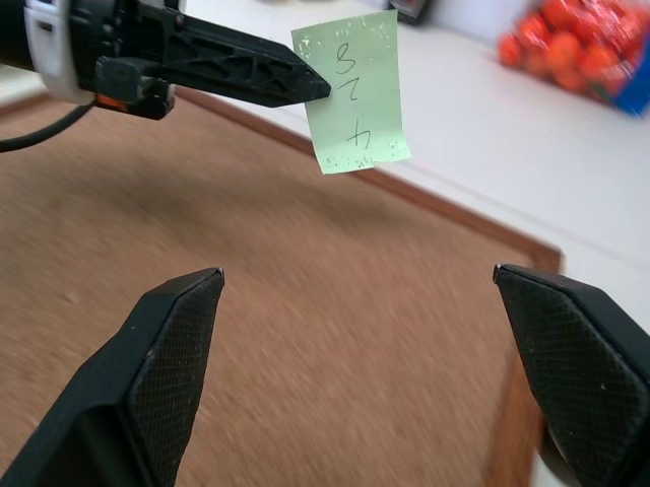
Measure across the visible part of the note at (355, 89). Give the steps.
Actual size ≈ 7.8 cm
Edge pixels: (343, 19), (370, 168)
Apparent size = √((370 − 343)² + (168 − 19)²) = 151 px
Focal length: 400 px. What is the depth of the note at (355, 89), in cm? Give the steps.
Depth = focal length × actual size ÷ apparent size = 400 × 7.8 ÷ 151 = 20.7 cm
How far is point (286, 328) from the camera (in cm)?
20.9
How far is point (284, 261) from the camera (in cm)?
24.0
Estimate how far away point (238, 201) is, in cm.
27.1
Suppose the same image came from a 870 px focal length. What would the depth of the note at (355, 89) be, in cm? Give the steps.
Depth = focal length × actual size ÷ apparent size = 870 × 7.8 ÷ 151 = 44.9 cm
